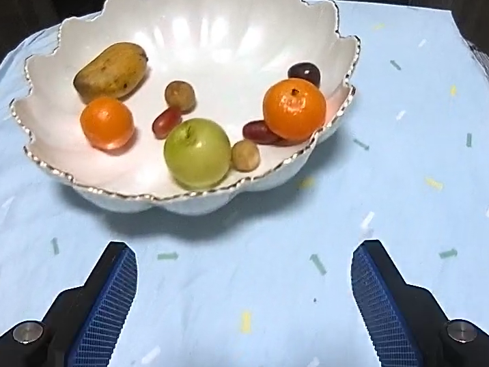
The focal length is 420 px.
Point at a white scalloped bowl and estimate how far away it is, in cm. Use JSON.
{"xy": [231, 37], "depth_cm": 41.8}
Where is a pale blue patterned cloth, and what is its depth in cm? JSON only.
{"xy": [238, 322], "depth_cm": 24.2}
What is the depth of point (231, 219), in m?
0.296
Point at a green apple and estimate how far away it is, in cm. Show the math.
Location: (197, 149)
Edge pixels: (169, 168), (228, 138)
Size in pixels = √((228 − 169)² + (168 − 138)²) = 66 px
Physical size ≈ 4.6 cm
Depth = focal length × physical size ÷ size in pixels = 420 × 4.6 ÷ 66 = 29.3 cm
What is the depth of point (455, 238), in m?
0.260
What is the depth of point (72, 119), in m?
0.357
